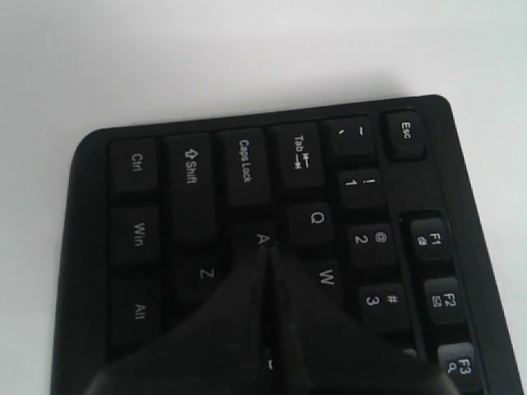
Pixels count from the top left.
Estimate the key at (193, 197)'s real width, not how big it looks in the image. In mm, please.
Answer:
15mm
